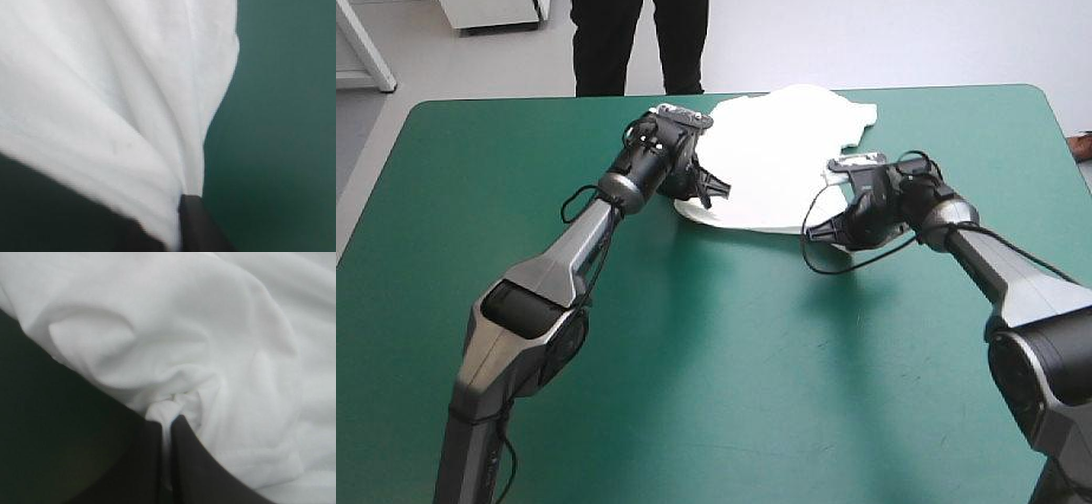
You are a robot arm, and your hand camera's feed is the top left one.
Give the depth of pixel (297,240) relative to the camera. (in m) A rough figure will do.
~0.15 meters
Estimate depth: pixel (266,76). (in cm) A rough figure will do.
~15 centimeters
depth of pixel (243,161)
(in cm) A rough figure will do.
~15 centimeters
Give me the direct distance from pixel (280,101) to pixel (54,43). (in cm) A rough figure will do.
~8 centimeters
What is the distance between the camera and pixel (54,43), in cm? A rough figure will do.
~14 centimeters
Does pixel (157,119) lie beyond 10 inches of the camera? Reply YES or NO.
NO
